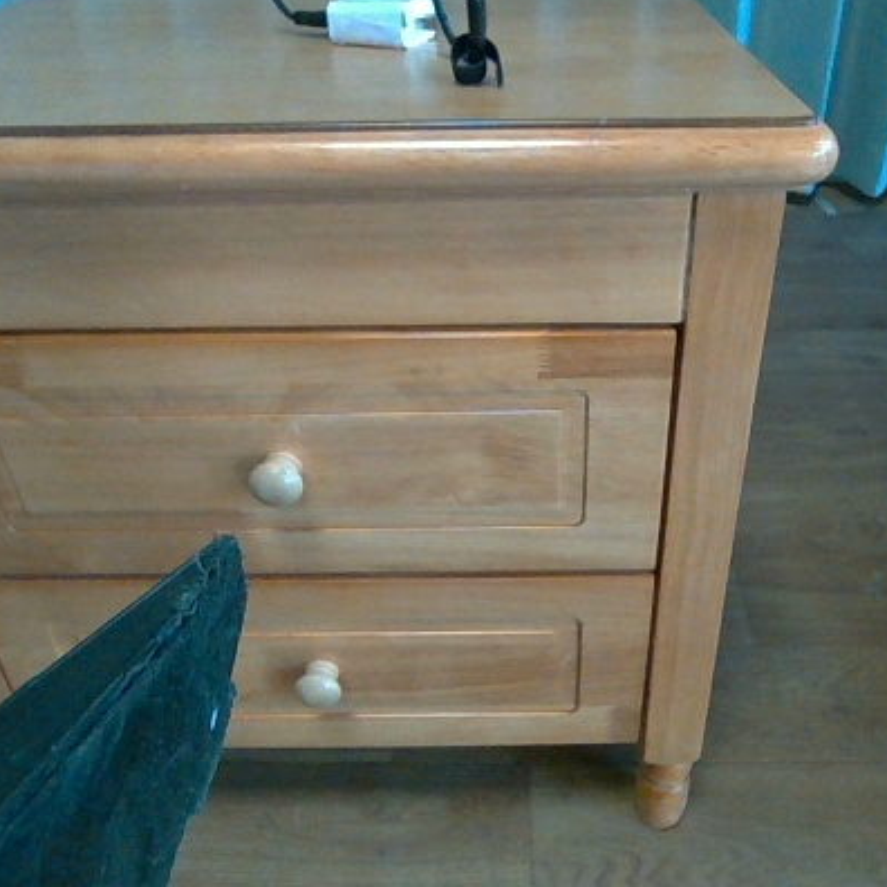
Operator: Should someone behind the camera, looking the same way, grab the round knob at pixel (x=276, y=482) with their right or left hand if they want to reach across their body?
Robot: Right
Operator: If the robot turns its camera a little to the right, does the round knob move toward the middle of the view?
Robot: No
